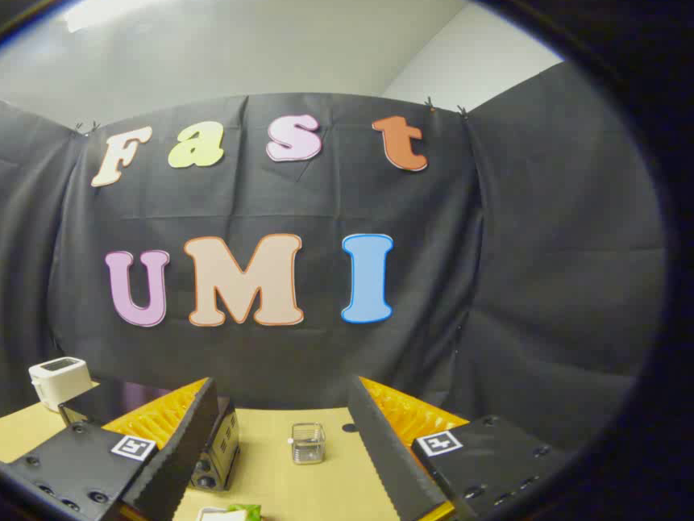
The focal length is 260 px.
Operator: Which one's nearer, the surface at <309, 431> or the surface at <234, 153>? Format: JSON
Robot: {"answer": "surface at <309, 431>"}
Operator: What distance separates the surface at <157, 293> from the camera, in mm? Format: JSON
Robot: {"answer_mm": 696}
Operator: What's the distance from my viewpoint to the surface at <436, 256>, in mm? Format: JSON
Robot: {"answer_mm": 851}
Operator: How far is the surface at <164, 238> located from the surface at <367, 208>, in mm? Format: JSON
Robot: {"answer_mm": 678}
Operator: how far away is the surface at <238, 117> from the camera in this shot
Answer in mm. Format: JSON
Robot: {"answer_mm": 800}
